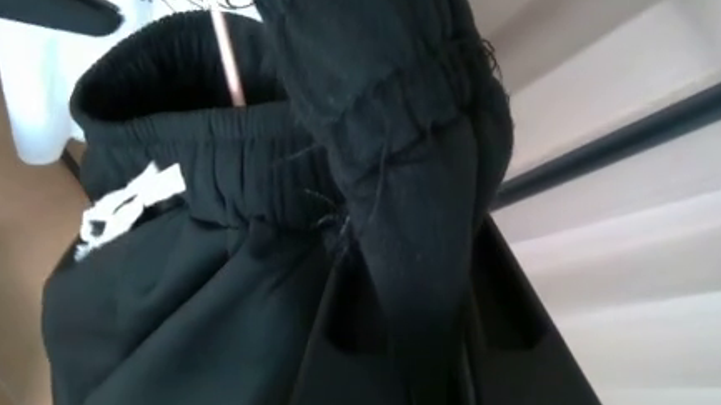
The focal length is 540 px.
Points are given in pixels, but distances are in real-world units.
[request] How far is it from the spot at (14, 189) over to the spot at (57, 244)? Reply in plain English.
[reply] 13.5 cm
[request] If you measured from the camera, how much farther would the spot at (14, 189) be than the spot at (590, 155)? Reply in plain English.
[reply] Around 71.1 cm deeper.
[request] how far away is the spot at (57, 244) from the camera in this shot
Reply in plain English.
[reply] 109.2 cm, roughly.
